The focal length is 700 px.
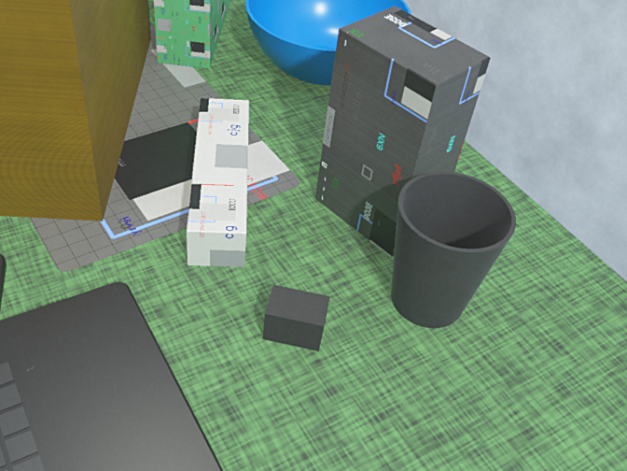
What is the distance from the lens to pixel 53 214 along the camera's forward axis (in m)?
0.578

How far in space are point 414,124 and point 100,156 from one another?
0.826ft

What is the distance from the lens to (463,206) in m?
0.533

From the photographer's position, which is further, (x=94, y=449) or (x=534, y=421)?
(x=534, y=421)

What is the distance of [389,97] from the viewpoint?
50.8 centimetres

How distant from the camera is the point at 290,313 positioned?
0.498 meters

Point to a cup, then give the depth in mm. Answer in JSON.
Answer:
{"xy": [451, 221], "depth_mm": 544}

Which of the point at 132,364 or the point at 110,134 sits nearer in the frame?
the point at 132,364

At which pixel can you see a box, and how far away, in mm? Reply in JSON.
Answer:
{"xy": [393, 116], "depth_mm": 514}

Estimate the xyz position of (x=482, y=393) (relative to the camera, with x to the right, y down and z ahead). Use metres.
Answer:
(0.120, 0.112, 0.504)

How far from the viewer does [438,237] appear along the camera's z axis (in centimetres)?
55.5

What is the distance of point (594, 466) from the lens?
472 millimetres

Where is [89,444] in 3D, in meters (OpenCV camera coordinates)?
(-0.139, 0.129, 0.431)

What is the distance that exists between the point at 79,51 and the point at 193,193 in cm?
14.0

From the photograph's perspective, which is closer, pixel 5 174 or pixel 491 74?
pixel 5 174

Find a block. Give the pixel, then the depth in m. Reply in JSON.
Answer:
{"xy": [295, 318], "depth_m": 0.496}

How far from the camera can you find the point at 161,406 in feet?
1.495

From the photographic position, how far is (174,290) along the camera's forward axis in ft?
1.774

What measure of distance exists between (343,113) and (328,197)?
90mm

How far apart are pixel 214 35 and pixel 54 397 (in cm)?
45.7
